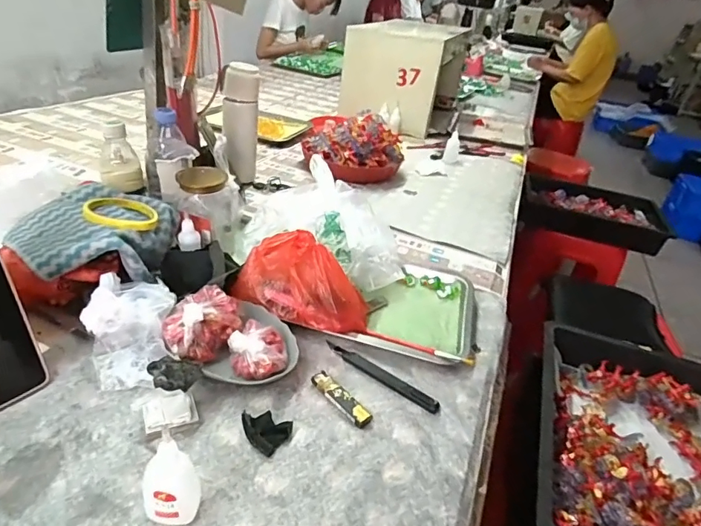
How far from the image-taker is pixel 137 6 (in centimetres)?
68.5

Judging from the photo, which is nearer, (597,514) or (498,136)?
(597,514)

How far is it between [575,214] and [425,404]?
1233mm

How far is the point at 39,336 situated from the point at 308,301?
1.030 feet

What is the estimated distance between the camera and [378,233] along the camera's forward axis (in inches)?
27.01

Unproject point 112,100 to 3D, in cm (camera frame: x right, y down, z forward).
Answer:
(-68.3, -46.5, 132.1)

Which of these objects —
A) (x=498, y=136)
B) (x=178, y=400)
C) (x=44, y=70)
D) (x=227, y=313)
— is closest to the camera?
(x=178, y=400)

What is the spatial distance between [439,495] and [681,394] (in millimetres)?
577

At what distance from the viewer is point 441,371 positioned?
22.57 inches

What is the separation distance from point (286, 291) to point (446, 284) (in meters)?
0.26

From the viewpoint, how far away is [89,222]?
57.6 centimetres

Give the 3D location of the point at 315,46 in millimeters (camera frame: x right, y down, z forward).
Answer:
(-172, -1055, 2312)

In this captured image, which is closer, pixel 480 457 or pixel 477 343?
pixel 480 457

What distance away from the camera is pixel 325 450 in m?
0.46

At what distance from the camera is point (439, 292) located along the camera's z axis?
707 mm

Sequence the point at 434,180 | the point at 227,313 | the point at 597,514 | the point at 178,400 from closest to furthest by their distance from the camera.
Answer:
the point at 178,400
the point at 227,313
the point at 597,514
the point at 434,180

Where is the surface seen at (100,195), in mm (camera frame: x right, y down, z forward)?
(-350, -94, 643)

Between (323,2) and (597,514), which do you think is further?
(323,2)

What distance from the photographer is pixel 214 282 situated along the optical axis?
559 mm

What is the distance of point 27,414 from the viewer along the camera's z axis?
44.1 cm

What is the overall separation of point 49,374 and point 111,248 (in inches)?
5.91

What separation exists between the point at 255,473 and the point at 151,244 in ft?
1.05

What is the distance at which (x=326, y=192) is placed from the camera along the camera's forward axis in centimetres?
72.7
